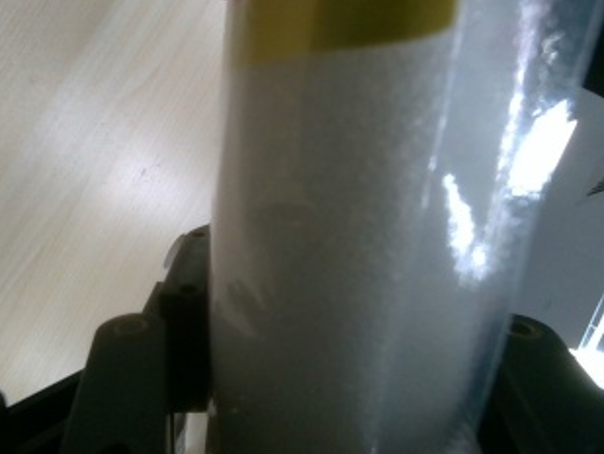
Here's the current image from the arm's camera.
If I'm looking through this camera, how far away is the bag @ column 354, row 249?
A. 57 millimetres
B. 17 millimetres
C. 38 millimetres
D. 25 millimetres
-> A. 57 millimetres
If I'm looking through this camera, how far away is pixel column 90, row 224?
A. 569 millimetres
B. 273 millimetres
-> B. 273 millimetres
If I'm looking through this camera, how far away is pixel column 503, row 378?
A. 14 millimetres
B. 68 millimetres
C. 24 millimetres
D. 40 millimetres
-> B. 68 millimetres
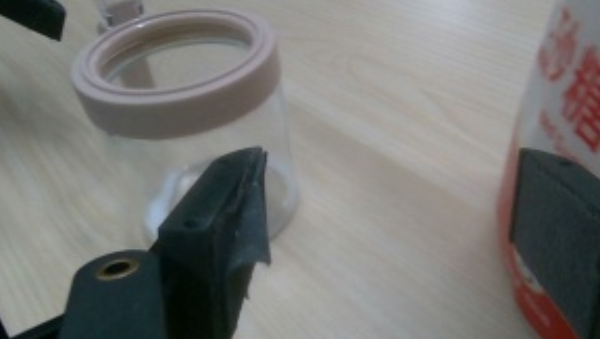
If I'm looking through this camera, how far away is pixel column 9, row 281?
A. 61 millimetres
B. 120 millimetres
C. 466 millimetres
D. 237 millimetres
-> D. 237 millimetres
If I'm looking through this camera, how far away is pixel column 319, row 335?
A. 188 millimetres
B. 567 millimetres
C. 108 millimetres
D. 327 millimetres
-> A. 188 millimetres
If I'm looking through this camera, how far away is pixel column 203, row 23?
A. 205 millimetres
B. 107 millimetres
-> A. 205 millimetres
